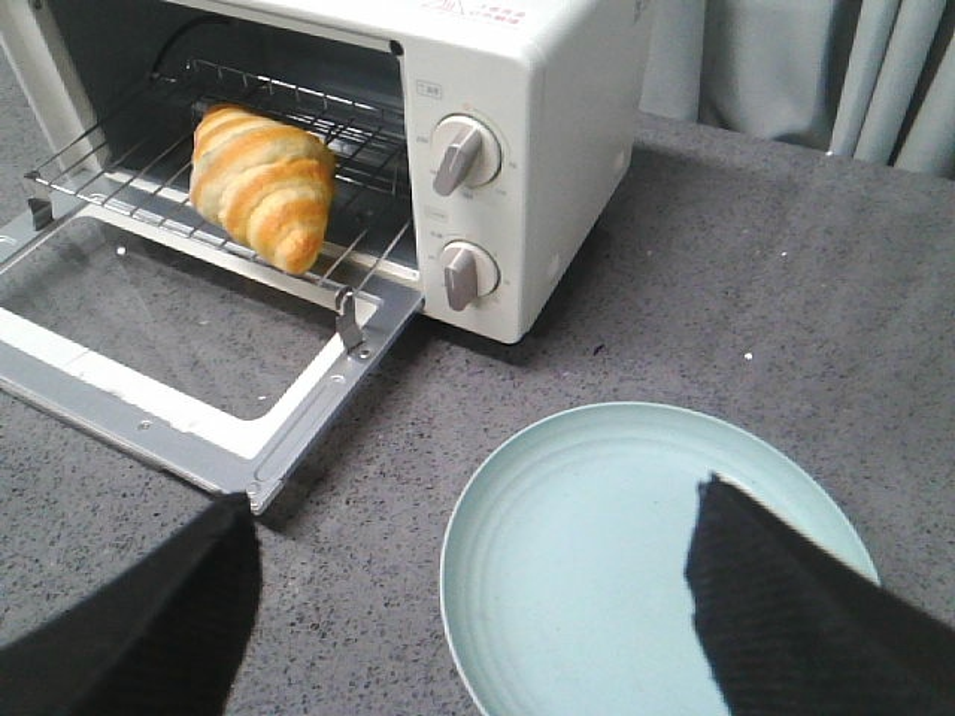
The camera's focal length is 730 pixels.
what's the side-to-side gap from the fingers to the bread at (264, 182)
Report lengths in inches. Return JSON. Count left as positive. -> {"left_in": 4.5}
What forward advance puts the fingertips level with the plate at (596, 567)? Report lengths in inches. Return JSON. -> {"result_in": 7.8}
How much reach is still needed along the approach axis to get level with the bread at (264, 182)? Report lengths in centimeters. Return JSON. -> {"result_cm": 30.4}
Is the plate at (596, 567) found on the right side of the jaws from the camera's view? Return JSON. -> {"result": true}
